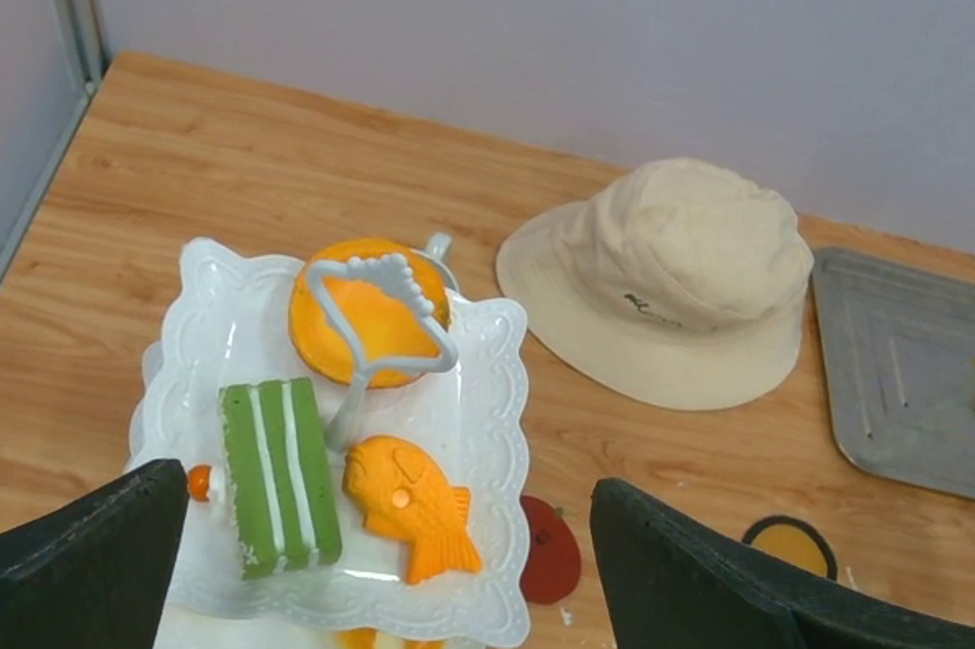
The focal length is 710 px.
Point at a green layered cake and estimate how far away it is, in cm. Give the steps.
Position in the image: (278, 474)
Edge pixels: (266, 381), (295, 570)
Size in pixels = √((295 − 266)² + (570 − 381)²) = 191 px
Actual size ≈ 6.6 cm
Distance from the camera = focal length × actual size ÷ size in pixels = 710 × 6.6 ÷ 191 = 24.5 cm
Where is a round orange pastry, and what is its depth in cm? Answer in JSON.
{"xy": [368, 313], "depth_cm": 27.1}
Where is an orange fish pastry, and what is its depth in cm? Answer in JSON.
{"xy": [413, 505], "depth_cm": 25.2}
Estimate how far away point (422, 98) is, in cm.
70.6
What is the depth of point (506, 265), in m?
0.647
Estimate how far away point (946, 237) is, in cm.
76.4
